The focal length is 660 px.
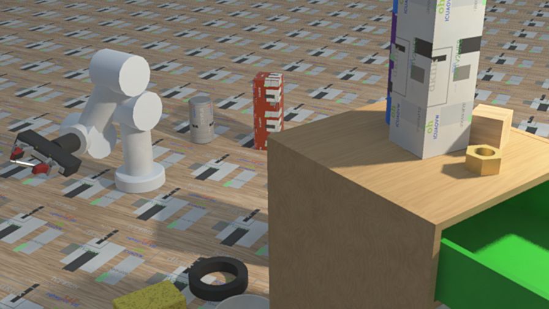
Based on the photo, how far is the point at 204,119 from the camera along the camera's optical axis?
5.951 feet

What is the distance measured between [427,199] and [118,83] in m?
0.912

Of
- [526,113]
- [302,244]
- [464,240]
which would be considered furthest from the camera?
[526,113]

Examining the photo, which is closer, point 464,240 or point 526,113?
point 464,240

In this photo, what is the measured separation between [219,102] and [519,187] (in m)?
1.511

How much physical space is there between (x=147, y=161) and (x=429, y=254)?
1026mm

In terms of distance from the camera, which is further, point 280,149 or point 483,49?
point 483,49

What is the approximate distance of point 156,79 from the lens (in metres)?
2.379

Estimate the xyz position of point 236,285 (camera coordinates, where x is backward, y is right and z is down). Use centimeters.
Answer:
(-120.4, -6.8, 23.7)

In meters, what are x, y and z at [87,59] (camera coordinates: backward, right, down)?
(-2.612, -0.734, -0.373)

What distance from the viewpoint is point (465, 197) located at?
706 mm

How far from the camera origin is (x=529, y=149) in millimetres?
815

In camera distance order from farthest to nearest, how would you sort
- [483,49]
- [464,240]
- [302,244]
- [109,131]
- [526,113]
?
[483,49] → [526,113] → [109,131] → [302,244] → [464,240]

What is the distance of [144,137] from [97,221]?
225mm

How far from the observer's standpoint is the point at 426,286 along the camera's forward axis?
2.255 feet

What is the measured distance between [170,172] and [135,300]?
573mm

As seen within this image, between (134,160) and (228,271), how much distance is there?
433 millimetres

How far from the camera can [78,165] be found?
1427mm

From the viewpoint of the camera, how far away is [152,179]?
1580mm

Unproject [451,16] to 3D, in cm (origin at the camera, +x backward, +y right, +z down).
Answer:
(-73.0, 19.5, -15.2)

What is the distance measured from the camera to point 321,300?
33.71 inches

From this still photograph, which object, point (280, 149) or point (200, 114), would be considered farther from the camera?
point (200, 114)

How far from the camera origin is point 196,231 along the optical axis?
1.423 m
